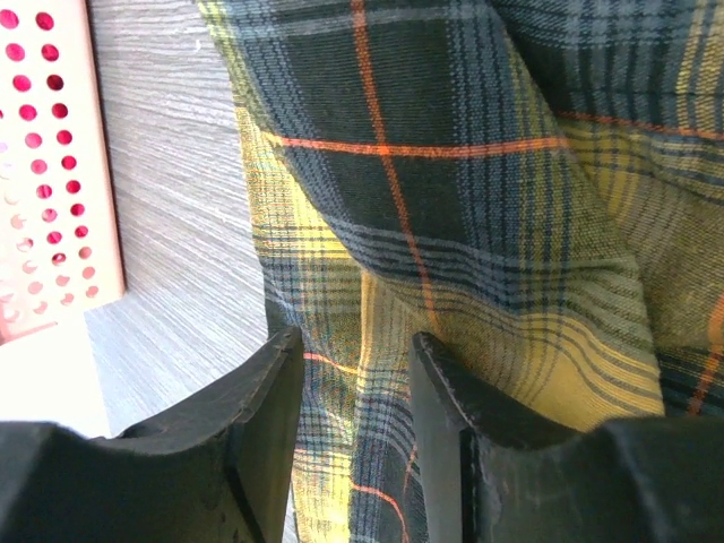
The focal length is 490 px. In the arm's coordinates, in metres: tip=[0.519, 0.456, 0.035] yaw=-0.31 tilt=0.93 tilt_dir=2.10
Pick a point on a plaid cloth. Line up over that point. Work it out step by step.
Plaid cloth: pixel (549, 170)
Going straight down, the gripper lands at: (360, 334)
Error right in the picture ≈ 0.055 m
Error up in the picture ≈ 0.054 m
Picture right, in the arm's axes = (cos(yaw), sin(yaw)) = (cos(-0.31), sin(-0.31)) = (0.952, -0.305)
Picture up, in the arm's axes = (-sin(yaw), cos(yaw)) = (0.305, 0.952)
Move = error right × picture right + error up × picture up = 0.055 × (0.952, -0.305) + 0.054 × (0.305, 0.952) = (0.069, 0.035) m
New position = tip + move = (0.519, 0.456) + (0.069, 0.035) = (0.588, 0.491) m
Length of the move = √(0.069² + 0.035²) = 0.077 m
Lined up to begin with (within 0.02 m)? 0.077 ≥ 0.02, so no
